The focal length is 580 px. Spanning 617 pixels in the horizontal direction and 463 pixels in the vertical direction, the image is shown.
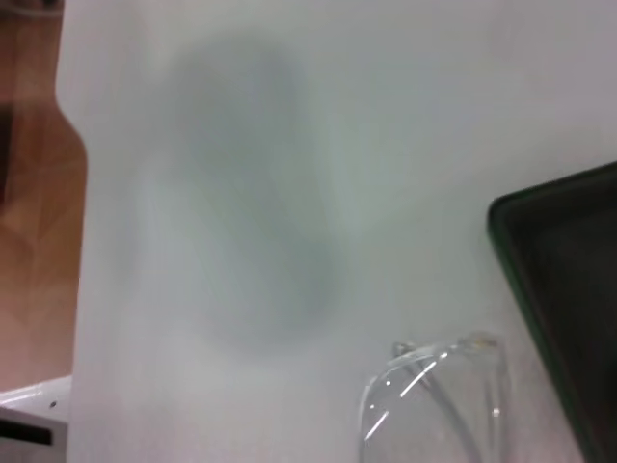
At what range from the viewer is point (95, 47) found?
13.66 inches

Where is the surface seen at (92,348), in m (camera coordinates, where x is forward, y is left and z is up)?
(0.263, 0.099, -0.052)

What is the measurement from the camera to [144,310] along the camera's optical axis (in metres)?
0.265

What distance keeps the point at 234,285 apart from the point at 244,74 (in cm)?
12.1

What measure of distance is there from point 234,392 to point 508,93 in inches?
7.30

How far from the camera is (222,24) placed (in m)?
0.335

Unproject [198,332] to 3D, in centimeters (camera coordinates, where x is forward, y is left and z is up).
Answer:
(25.6, 5.1, -4.3)

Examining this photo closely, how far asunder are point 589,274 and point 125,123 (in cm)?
23.7

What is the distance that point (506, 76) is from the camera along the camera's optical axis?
283 millimetres

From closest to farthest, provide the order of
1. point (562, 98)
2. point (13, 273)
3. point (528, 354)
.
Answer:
point (528, 354), point (562, 98), point (13, 273)

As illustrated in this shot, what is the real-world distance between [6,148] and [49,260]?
1.202 ft

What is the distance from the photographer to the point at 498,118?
0.274 m

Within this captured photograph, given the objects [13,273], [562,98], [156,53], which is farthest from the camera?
[13,273]

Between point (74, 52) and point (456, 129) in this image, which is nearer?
point (456, 129)

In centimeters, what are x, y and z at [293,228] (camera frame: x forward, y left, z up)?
(26.9, 1.0, 0.2)

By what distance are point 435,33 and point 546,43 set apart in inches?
2.13

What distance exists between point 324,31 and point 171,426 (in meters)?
0.214

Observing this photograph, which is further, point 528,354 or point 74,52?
point 74,52

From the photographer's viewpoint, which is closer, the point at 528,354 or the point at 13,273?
the point at 528,354

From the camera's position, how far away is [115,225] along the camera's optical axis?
288 millimetres

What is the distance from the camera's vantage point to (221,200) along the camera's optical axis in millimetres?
283

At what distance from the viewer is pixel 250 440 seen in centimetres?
23.2

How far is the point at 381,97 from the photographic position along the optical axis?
0.291 meters
